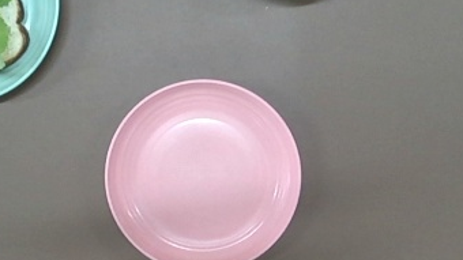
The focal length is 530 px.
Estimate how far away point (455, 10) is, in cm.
54.2
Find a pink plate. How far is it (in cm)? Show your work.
Pixel: (203, 168)
Endpoints: (105, 176), (300, 176)
Apparent span = 300 - 105 = 195 px
Actual span: about 19.7 cm
Depth = focal length * actual span / apparent span = 530 * 19.7 / 195 = 53.5 cm
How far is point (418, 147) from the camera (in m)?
0.558
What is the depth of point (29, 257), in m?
0.564
